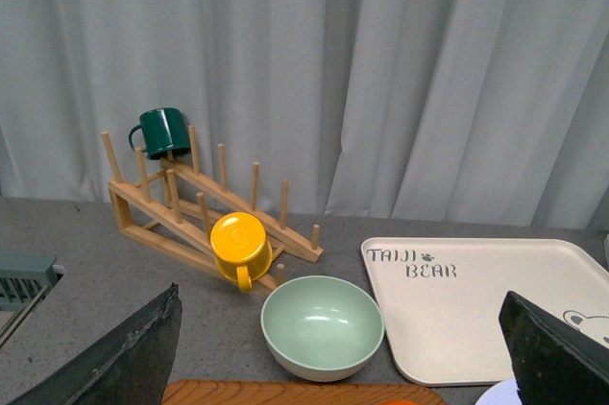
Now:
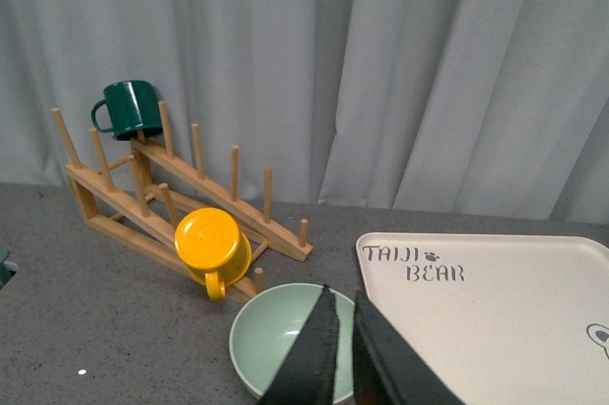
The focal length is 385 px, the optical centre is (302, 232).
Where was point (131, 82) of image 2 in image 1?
[163, 109]
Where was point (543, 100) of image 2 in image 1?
[518, 120]
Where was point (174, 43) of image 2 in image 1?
[201, 76]
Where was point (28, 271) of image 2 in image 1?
[75, 272]
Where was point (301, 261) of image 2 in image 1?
[313, 262]
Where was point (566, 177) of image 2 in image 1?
[543, 187]
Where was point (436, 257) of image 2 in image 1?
[431, 258]
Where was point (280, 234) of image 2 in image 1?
[294, 239]
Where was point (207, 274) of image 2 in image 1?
[239, 268]
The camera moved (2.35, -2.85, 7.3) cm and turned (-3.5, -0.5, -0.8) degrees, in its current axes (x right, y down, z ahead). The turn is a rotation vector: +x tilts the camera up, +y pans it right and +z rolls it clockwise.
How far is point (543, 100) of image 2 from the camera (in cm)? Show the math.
Same point in image 1: (518, 120)
Lens distortion: small
Corrected for the turn = (518, 120) rotated by (3.5, 0.5, 0.8) degrees = (529, 97)
Shift in x = 529 - 543 = -14 px
Pixels from centre = 529 - 302 = 227 px
Depth = (focal length * move right - pixels from centre * move ahead) / shift = (385 * 2.35 - 227 * 7.3) / (-14) = (904.75 - 1657.1) / (-14) = -752.35 / (-14) = 53.7 cm
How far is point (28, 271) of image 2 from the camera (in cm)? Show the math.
Same point in image 1: (75, 272)
Lens distortion: small
Corrected for the turn = (75, 272) rotated by (3.5, 0.5, 0.8) degrees = (80, 245)
Shift in x = 80 - 28 = 52 px
Pixels from centre = 80 - 302 = -222 px
Depth = (focal length * move right - pixels from centre * move ahead) / shift = (385 * 2.35 - (-222) * 7.3) / 52 = (904.75 - (-1620.6)) / 52 = 2525.35 / 52 = 48.6 cm
